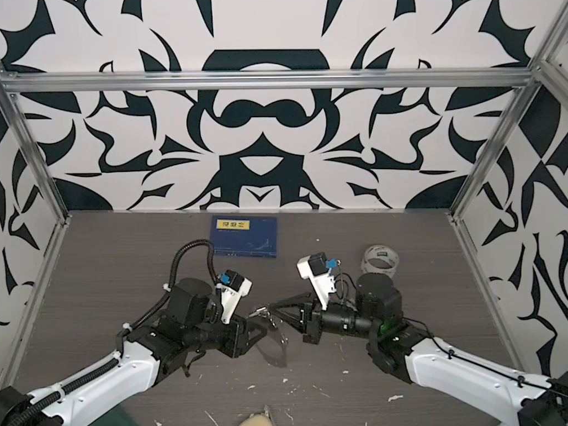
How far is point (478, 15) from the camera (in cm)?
85.7
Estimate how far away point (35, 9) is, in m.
0.845
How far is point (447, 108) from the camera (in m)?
1.027
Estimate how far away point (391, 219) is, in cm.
123.3
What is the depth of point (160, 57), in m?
0.922
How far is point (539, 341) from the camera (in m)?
0.925
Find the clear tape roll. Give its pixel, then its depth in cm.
(375, 259), 112.2 cm
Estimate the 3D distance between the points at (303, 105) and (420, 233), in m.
0.514
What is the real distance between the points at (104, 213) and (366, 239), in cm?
76.6
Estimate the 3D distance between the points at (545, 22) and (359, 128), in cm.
42.2
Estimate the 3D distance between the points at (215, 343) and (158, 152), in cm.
60.5
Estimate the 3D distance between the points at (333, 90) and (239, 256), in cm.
47.2
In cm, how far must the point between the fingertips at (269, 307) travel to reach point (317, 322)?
10.8
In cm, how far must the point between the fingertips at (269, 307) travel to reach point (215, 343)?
12.1
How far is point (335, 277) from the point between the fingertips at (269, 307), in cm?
13.5
